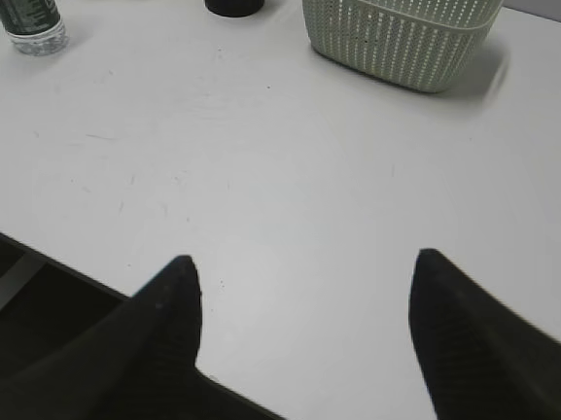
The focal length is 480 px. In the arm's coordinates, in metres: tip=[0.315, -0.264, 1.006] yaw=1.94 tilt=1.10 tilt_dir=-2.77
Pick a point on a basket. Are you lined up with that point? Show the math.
Basket: at (403, 24)
Where the gripper would land if lowered vertically: below the image
Offset right in the image ≈ 0.096 m
Offset up in the image ≈ 0.352 m
Image right, in the arm's axes = (cos(yaw), sin(yaw)) = (cos(1.94), sin(1.94)) = (-0.361, 0.933)
Image up, in the arm's axes = (-sin(yaw), cos(yaw)) = (-0.933, -0.361)
Move = offset right · image right + offset up · image up = 0.096 · (-0.361, 0.933) + 0.352 · (-0.933, -0.361) = (-0.363, -0.038) m
Goal = tip + move = (0.315, -0.264) + (-0.363, -0.038) = (-0.048, -0.302) m
Distance to move = √((-0.363)² + (-0.038)²) = 0.365 m
Lined up (within 0.02 m)? 0.365 ≥ 0.02, so no
